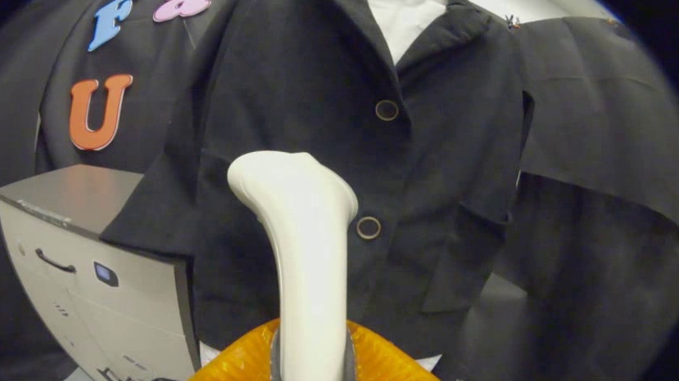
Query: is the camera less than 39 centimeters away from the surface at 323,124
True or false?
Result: True.
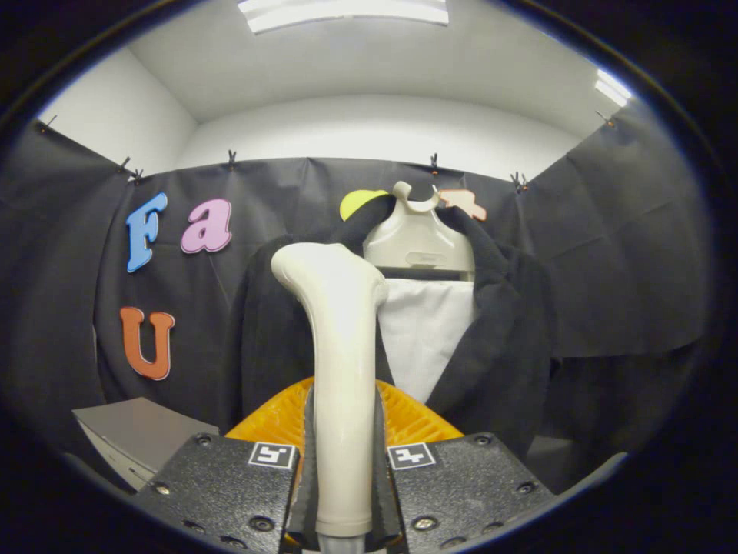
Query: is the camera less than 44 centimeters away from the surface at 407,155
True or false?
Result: False.
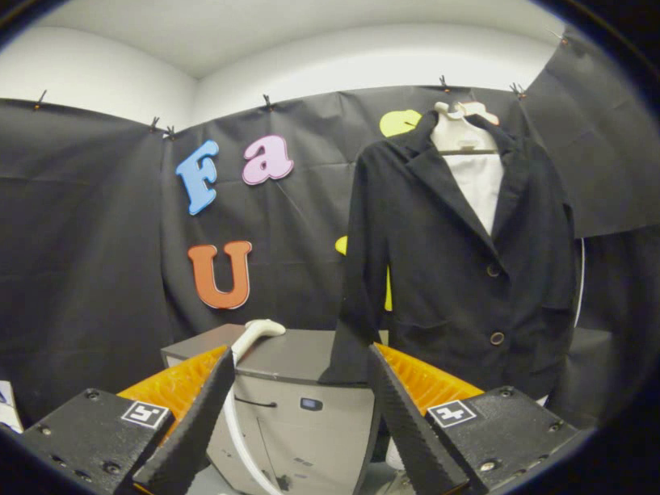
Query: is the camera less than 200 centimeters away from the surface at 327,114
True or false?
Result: True.
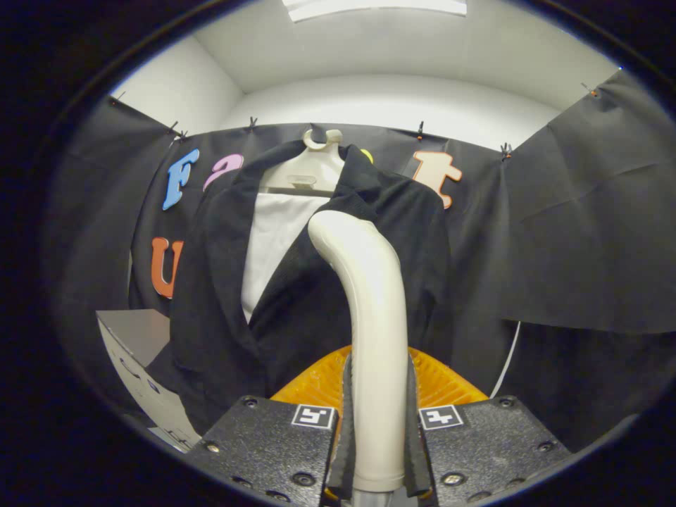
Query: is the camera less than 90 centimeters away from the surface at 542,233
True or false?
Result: True.
